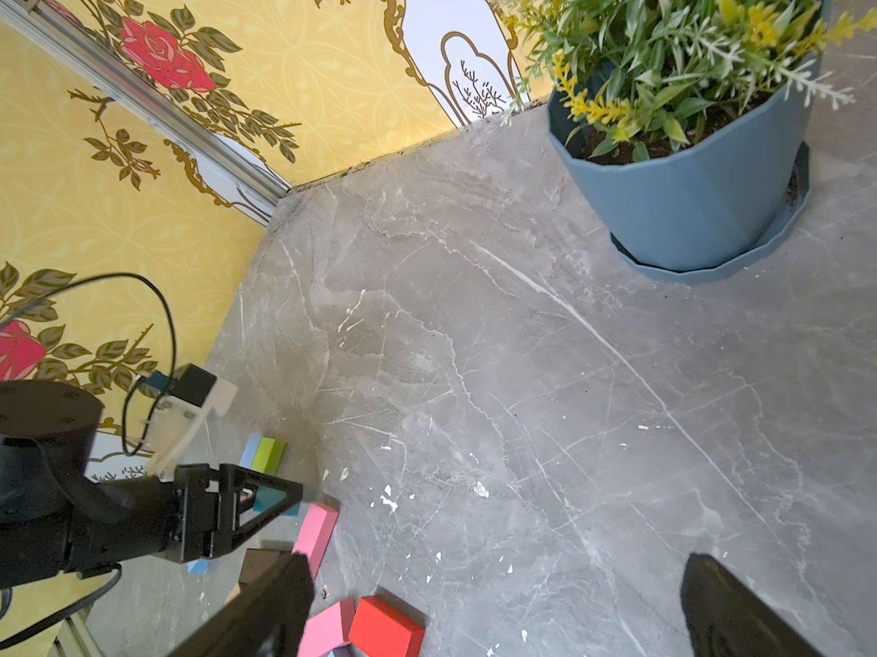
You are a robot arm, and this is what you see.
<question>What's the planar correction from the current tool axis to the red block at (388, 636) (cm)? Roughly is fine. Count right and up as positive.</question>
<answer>-8, -22</answer>
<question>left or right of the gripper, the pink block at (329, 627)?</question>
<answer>left</answer>
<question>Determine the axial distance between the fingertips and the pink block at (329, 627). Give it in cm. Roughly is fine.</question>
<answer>13</answer>
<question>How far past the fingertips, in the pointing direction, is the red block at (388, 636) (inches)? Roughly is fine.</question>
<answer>4</answer>
